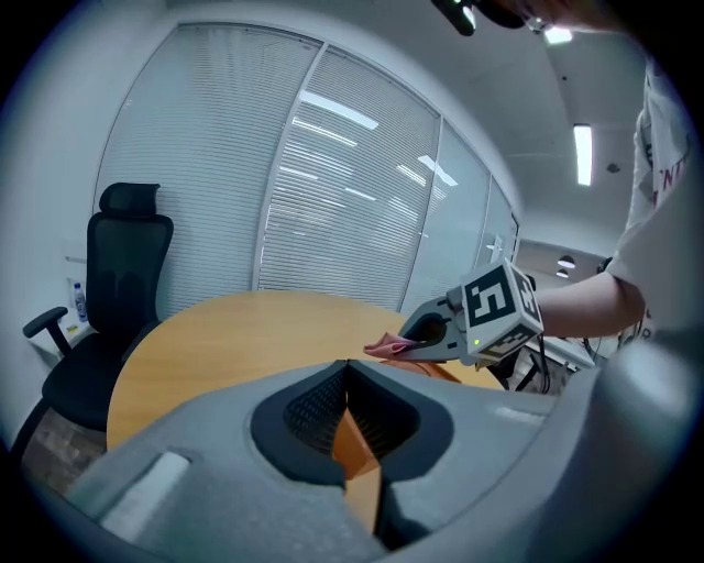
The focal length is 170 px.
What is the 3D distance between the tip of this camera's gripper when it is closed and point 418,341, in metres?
0.19

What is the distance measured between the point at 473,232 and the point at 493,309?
2.10 m

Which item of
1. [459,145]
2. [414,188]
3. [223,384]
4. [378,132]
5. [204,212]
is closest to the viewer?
[223,384]

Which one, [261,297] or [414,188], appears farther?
[414,188]

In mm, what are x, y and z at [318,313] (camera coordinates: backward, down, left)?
(-661, 141, 135)

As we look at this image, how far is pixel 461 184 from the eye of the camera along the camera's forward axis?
139.0cm

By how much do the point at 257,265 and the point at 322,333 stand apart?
577mm

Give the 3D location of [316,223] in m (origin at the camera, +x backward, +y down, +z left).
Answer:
(-0.921, -0.322, 0.204)

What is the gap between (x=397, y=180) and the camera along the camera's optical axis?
1.07m

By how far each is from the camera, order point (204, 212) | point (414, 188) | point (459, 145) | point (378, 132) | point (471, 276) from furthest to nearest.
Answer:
point (459, 145), point (414, 188), point (378, 132), point (204, 212), point (471, 276)

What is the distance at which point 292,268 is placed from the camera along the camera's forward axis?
928 millimetres

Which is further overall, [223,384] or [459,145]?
[459,145]

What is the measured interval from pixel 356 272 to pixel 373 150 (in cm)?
83.8

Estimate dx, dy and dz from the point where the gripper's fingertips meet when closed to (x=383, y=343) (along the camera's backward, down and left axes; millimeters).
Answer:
(-130, 44, -40)

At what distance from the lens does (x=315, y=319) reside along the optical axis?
0.61m

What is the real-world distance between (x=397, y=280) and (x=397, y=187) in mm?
713

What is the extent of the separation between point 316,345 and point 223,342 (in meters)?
0.24

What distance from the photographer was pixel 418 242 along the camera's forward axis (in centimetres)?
130.2

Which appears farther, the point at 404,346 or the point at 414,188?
the point at 414,188

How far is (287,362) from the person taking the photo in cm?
35.1

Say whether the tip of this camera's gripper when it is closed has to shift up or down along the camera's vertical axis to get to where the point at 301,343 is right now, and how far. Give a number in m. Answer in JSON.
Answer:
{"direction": "down", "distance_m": 0.128}

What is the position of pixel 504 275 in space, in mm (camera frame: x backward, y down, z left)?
(-127, -4, -148)

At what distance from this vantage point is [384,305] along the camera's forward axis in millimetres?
1315

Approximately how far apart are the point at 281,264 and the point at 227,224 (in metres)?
0.36

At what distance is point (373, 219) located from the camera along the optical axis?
1072 mm

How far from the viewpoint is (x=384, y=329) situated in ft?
2.14

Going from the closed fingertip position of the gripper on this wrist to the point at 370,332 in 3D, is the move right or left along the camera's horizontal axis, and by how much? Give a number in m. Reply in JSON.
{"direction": "right", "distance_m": 0.061}
